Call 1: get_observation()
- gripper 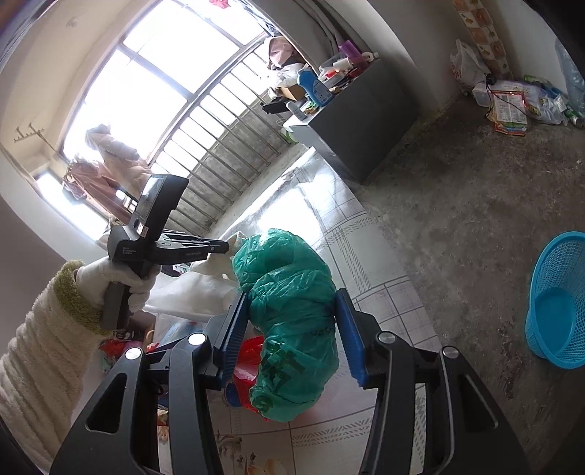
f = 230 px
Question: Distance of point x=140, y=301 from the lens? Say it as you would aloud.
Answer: Twenty-three centimetres.

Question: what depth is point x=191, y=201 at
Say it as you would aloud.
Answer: Two hundred thirty-five centimetres.

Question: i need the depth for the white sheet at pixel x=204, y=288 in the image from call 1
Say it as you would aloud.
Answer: Thirty-one centimetres.

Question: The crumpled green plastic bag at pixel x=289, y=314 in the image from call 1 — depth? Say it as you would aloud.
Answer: Ten centimetres.

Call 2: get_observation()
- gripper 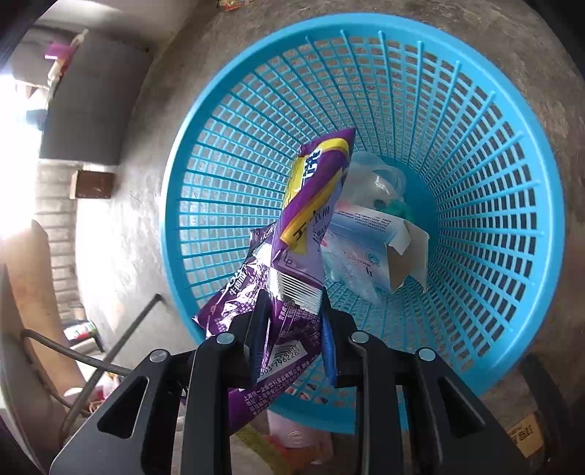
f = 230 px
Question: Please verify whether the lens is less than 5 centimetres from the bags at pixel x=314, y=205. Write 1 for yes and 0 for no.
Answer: 0

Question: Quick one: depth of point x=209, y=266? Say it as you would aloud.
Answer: Seventeen centimetres.

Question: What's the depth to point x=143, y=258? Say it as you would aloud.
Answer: Sixty centimetres.

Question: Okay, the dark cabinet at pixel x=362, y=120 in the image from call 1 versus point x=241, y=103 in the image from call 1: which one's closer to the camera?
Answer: The dark cabinet at pixel x=362, y=120 in the image from call 1.

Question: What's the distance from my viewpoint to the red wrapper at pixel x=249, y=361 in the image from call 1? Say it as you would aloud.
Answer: Twenty-one centimetres.

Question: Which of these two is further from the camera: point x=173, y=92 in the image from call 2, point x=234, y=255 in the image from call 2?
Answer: Point x=173, y=92 in the image from call 2.

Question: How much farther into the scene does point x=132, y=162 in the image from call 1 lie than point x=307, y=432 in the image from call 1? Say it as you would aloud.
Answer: One hundred thirty centimetres.

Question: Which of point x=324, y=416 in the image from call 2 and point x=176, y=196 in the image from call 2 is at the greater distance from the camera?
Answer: Point x=176, y=196 in the image from call 2.

